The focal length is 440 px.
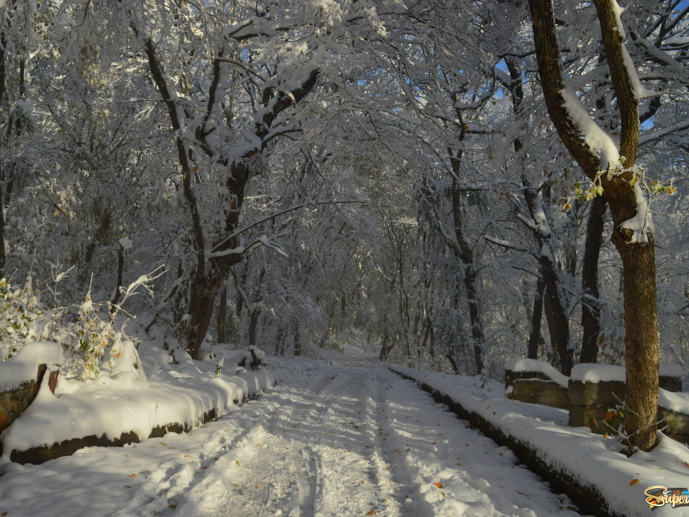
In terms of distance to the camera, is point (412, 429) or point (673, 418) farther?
point (412, 429)

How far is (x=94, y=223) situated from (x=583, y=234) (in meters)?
17.7

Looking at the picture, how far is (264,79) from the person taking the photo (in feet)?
29.5

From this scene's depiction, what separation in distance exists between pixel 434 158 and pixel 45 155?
1194 cm

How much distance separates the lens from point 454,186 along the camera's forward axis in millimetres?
14808

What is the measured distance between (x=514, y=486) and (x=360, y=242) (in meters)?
6.65

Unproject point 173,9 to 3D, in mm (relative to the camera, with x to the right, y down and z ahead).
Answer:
(-2995, -4345, 7675)

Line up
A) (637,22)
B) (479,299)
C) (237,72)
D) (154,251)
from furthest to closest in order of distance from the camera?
(479,299) → (154,251) → (237,72) → (637,22)

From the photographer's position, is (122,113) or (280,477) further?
(122,113)

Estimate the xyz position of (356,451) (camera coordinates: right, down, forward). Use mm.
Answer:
(142, 2330, 5365)

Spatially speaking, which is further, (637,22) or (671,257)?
(671,257)

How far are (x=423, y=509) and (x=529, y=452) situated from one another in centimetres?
198

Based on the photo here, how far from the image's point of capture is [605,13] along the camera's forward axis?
172 inches

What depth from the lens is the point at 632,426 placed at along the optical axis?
4231 millimetres

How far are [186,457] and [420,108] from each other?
6170mm

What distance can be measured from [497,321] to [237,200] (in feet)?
53.3

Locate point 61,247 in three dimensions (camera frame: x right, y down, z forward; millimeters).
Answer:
(-9430, -372, 14529)

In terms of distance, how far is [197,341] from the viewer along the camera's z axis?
10.8 m

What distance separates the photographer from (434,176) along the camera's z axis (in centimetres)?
1366

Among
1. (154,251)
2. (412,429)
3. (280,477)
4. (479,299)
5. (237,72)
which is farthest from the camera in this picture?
(479,299)

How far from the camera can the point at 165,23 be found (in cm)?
729

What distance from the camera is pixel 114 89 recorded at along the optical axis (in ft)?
41.9

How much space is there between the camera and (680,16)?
313 inches
